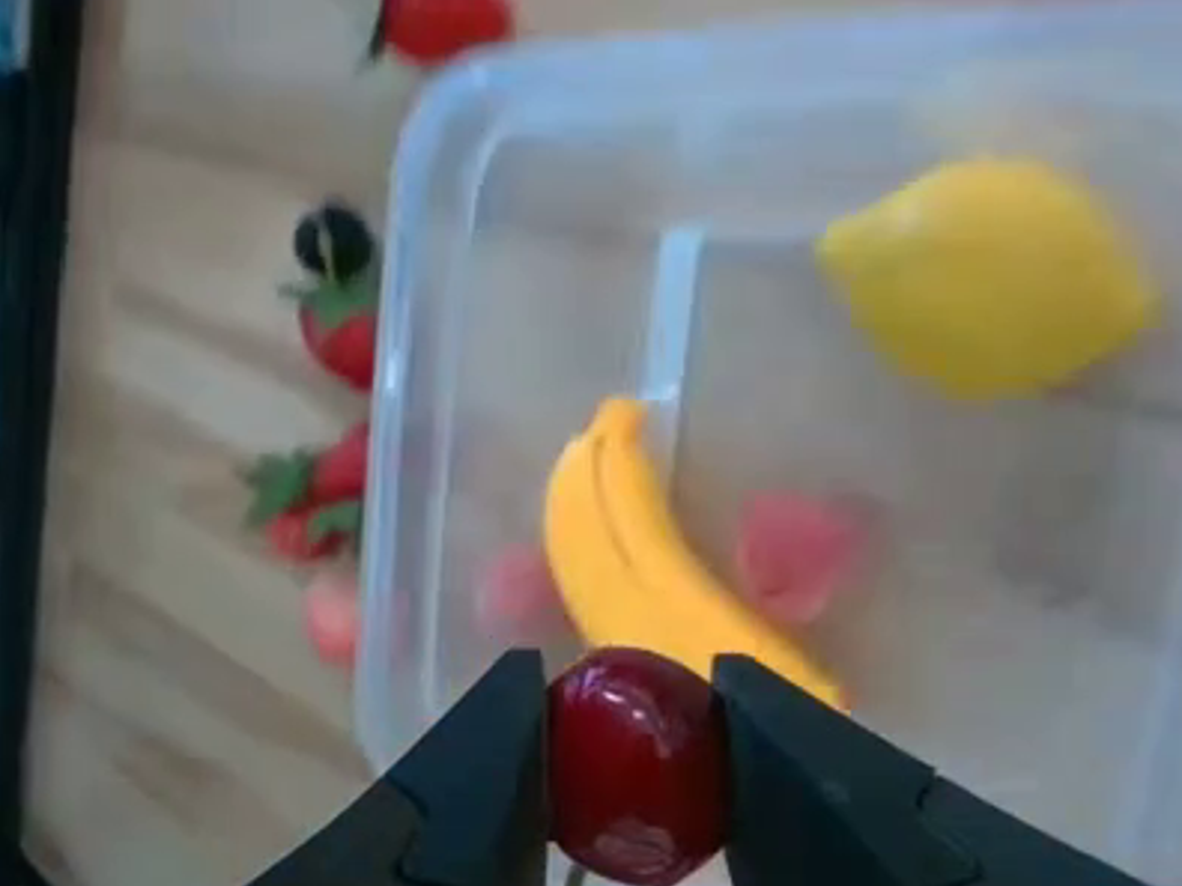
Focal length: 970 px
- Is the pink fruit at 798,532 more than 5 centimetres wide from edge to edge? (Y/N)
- N
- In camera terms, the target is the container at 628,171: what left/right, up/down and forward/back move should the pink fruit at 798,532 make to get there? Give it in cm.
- 3.9 centimetres to the left; 9.5 centimetres up; 2.4 centimetres forward
